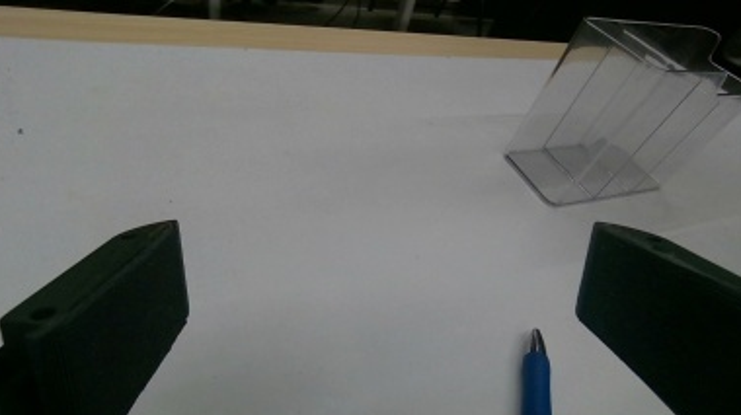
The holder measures 16 centimetres across.
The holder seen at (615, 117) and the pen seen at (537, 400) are 17 centimetres apart.
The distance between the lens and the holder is 24 centimetres.
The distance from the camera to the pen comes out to 18 centimetres.
